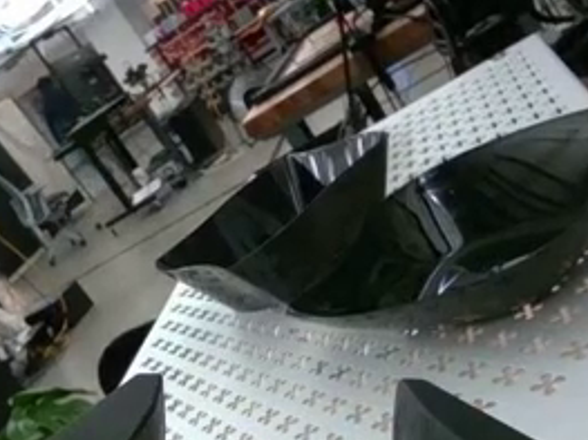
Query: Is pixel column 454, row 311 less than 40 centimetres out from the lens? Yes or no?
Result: yes
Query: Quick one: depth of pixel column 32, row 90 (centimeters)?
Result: Depth: 431.4 centimetres.
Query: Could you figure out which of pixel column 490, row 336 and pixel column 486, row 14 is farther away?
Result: I think pixel column 486, row 14.
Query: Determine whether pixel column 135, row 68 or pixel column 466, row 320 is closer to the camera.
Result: Pixel column 466, row 320 is closer.
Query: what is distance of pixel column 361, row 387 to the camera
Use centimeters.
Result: The camera is 24.3 centimetres from pixel column 361, row 387.
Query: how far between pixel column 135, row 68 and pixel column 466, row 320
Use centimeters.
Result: My estimate is 449.4 centimetres.
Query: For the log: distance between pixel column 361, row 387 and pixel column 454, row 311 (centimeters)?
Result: That's roughly 4.0 centimetres.
